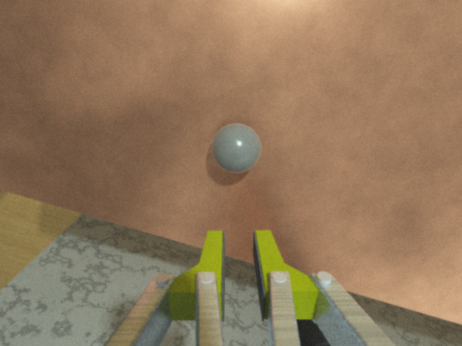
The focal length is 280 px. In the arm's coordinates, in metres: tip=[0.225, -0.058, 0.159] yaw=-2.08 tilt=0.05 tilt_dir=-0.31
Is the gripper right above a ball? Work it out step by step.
Ball: at (236, 148)
Spot straight below the gripper: (233, 137)
Gap right in the picture ≈ 0.004 m
Gap up in the picture ≈ -0.011 m
Picture right, in the arm's axes = (cos(yaw), sin(yaw)) = (cos(-2.08), sin(-2.08)) = (-0.487, -0.873)
Picture up, in the arm's axes = (-sin(yaw), cos(yaw)) = (0.873, -0.487)
Move = gap right * picture right + gap up * picture up = 0.004 * (-0.487, -0.873) + (-0.011) * (0.873, -0.487) = (-0.012, 0.002) m
Target = tip + move = (0.225, -0.058) + (-0.012, 0.002) = (0.213, -0.056) m
Distance to move = sqrt((-0.012)^2 + 0.002^2) = 0.012 m
Lined up (within 0.02 m)? 0.012 < 0.02, so yes
